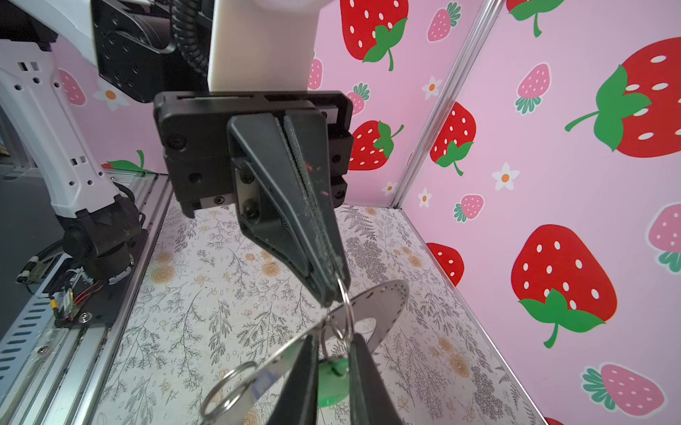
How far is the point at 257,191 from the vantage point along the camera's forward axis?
4.89 inches

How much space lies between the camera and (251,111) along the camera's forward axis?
0.113m

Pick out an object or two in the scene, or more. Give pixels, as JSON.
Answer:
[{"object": "small wire ring", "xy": [340, 314]}, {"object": "green-headed key", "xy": [330, 384]}]

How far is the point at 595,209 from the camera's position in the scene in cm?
46.4

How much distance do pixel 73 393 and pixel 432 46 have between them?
94.3 centimetres

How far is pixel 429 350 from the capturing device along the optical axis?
53.2 cm

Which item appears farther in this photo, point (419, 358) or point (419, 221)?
point (419, 221)

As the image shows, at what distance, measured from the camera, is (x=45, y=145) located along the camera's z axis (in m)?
0.294

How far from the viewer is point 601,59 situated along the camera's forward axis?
462 mm

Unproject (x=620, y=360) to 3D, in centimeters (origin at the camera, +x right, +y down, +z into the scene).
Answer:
(45.7, 22.6, 42.9)

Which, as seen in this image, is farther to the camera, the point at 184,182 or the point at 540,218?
the point at 540,218

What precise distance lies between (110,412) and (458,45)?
98.9cm

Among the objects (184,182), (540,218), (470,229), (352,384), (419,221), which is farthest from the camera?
(419,221)

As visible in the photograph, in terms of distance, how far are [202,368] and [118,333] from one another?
5.60 inches

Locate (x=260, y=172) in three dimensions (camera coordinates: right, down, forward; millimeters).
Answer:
(-33, -16, 103)

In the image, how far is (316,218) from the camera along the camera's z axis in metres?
0.099

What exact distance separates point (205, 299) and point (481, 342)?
59.7 centimetres

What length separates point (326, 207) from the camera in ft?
0.333
